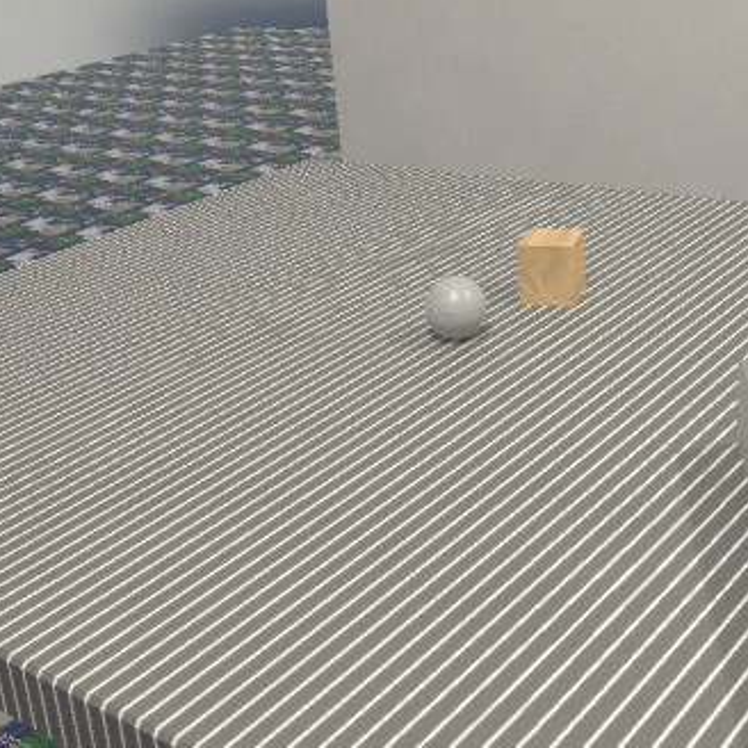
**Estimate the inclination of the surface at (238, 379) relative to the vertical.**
90 deg.

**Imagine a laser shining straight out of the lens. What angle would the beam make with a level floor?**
23 deg.

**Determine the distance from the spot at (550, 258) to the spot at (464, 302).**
0.073 m.

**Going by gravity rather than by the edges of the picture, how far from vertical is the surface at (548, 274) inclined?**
0 deg.

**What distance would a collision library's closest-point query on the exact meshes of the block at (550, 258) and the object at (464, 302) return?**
0.040 m.

